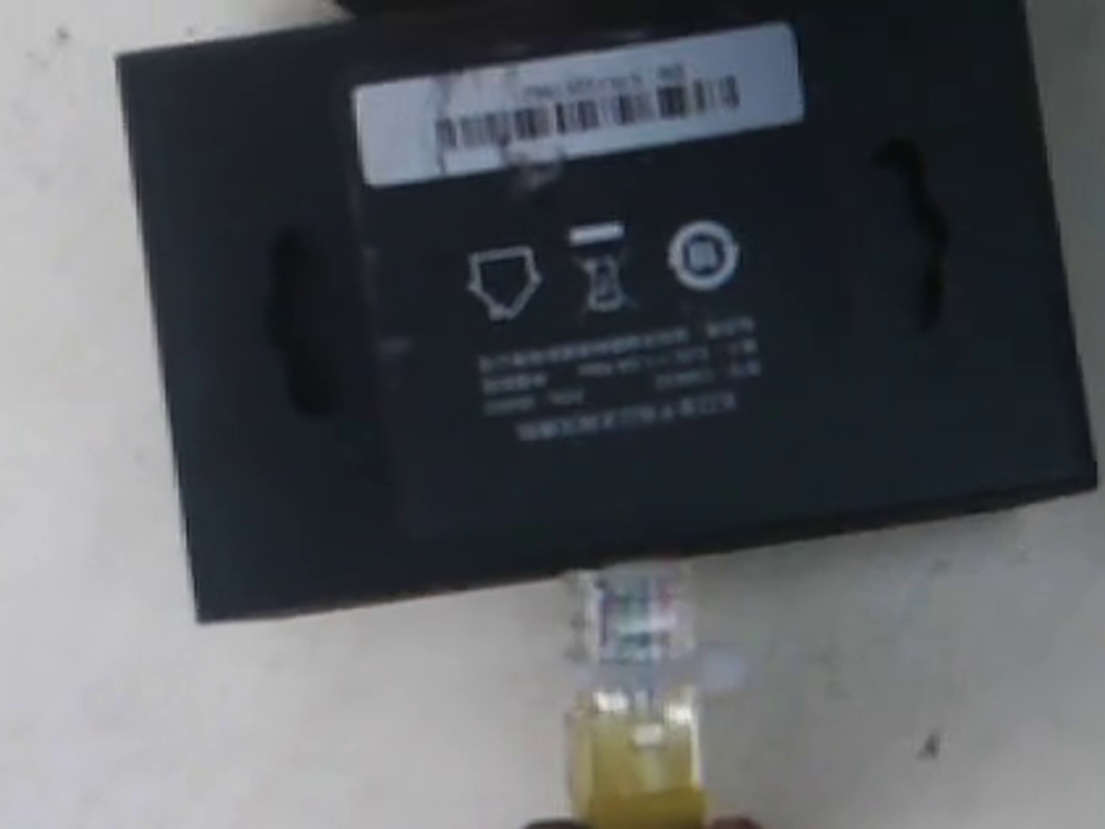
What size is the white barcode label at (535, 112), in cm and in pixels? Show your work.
True span ≈ 3.7 cm
Endpoints: (357, 139), (798, 73)
Span in the image = √((798 - 357)² + (139 - 73)²) = 446 px
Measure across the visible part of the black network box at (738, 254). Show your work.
True span ≈ 7.5 cm
Endpoints: (161, 340), (1054, 208)
Span in the image = √((1054 - 161)² + (340 - 208)²) = 903 px
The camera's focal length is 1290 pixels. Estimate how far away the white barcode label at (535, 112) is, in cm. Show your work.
Distance = focal length · true span / span in the image = 1290 · 3.7 / 446 = 10.7 cm
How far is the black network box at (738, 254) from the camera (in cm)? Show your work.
Distance = focal length · true span / span in the image = 1290 · 7.5 / 903 = 10.7 cm
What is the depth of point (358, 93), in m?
0.11
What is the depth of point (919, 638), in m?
0.14
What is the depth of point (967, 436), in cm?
10.7
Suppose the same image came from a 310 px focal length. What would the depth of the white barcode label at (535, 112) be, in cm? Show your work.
Distance = focal length · true span / span in the image = 310 · 3.7 / 446 = 2.6 cm
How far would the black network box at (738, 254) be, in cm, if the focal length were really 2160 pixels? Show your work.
Distance = focal length · true span / span in the image = 2160 · 7.5 / 903 = 17.9 cm
